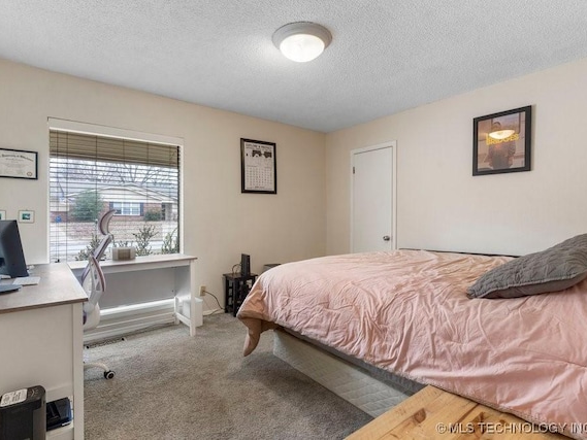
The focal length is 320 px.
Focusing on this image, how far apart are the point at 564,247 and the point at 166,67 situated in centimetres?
294

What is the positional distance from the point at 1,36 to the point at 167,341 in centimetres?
258

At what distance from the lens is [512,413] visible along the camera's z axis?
3.56 feet

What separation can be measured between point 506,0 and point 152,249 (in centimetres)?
350

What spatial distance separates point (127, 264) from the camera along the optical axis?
2736 millimetres

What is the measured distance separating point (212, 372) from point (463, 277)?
1.78 m

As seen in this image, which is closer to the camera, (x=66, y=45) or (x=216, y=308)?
(x=66, y=45)

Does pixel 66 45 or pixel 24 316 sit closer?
pixel 24 316

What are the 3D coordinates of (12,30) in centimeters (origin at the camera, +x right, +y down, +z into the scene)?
(-187, -127, 213)

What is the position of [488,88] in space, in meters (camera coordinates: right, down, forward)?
(1.84, -1.25, 3.00)

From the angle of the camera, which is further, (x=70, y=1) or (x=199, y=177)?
(x=199, y=177)

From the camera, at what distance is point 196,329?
3113 mm

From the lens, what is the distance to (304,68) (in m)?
2.65

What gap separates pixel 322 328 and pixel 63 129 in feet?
9.19

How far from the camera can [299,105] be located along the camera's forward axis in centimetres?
353

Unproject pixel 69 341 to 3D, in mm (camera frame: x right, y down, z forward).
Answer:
(-1019, 553, 1448)

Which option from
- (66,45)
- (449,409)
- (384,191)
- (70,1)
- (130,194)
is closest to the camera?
(449,409)

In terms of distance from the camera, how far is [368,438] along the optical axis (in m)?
1.05

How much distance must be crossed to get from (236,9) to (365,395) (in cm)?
231

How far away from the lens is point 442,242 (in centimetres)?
339

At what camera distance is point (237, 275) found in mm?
3665

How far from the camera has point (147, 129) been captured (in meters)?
3.21

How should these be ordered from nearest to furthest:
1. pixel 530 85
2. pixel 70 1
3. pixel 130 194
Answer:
pixel 70 1 → pixel 530 85 → pixel 130 194
